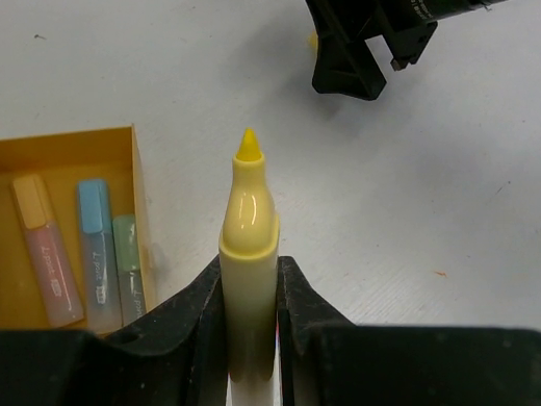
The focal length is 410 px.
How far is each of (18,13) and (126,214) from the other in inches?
8.52

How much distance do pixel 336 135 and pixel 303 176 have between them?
0.052 metres

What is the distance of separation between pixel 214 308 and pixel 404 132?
34.0cm

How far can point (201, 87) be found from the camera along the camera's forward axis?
1.215 ft

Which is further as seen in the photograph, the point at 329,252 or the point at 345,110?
the point at 345,110

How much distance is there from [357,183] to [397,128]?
0.238 ft

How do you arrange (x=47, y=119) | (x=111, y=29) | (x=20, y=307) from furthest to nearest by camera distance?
(x=111, y=29), (x=47, y=119), (x=20, y=307)

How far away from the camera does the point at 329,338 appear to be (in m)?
0.033

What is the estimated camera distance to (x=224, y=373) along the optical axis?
10.5cm

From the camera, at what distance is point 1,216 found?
30.6 centimetres

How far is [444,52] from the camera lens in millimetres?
425

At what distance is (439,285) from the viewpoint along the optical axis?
0.352 meters

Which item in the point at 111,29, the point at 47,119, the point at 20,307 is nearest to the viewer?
the point at 20,307

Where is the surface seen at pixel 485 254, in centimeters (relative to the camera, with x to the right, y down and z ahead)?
(19.5, 4.7, 36.7)

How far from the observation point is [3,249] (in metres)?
0.300

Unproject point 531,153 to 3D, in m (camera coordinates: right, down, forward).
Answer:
(0.260, -0.049, 0.406)

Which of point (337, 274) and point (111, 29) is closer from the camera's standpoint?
point (337, 274)

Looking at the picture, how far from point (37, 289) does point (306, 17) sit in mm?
342

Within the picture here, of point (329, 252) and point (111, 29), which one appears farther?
point (111, 29)

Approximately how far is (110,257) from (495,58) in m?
0.426

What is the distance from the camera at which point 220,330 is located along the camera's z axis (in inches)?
3.82

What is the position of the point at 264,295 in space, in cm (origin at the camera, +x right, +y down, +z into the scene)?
(-0.1, 2.4, 10.6)

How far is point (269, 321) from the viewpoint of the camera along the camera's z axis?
0.113m
